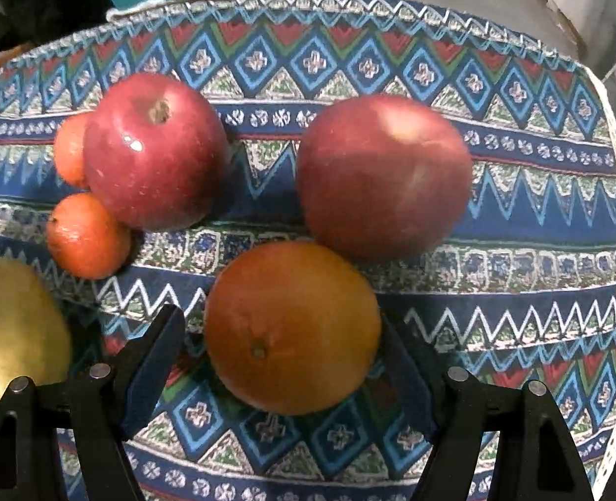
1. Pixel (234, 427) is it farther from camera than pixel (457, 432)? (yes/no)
Yes.
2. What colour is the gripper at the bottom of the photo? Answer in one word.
Black
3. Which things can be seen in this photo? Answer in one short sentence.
Two red apples, a large orange fruit, two small orange fruits, part of a yellow fruit, a patterned cloth and a black gripper are in view.
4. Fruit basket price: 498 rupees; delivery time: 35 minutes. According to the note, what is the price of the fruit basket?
498 rupees
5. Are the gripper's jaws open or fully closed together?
Open
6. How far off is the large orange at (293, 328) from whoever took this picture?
About 87 millimetres from the camera.
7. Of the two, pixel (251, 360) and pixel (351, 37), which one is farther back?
The farther one is pixel (351, 37).
